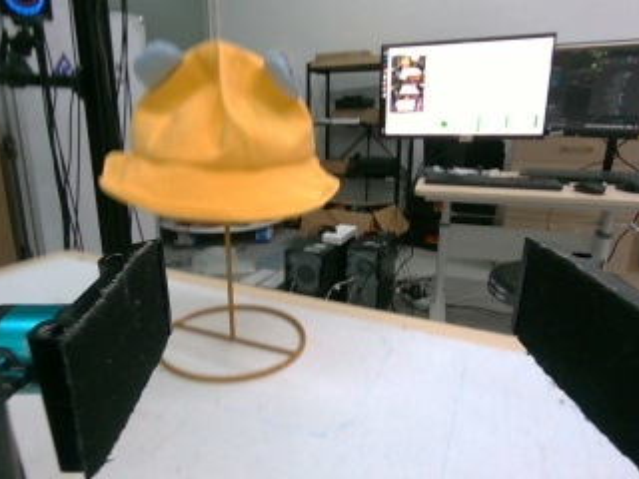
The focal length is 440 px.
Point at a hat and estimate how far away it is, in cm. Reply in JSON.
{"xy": [220, 164], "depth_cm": 33.8}
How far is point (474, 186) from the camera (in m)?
1.461
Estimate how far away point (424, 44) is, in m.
1.635
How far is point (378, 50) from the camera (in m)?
3.055
